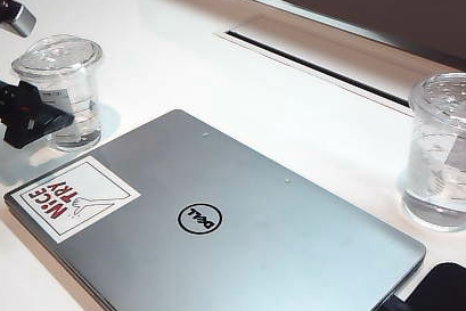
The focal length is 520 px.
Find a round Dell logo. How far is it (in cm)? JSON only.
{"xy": [194, 219], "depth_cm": 47.1}
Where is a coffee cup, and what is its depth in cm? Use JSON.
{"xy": [62, 92], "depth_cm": 53.8}
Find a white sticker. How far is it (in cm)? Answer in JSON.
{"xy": [71, 197], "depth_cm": 49.9}
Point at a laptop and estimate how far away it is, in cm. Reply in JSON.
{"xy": [262, 262], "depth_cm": 42.8}
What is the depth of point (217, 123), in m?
0.632
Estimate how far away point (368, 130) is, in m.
0.612
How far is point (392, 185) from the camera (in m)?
0.533
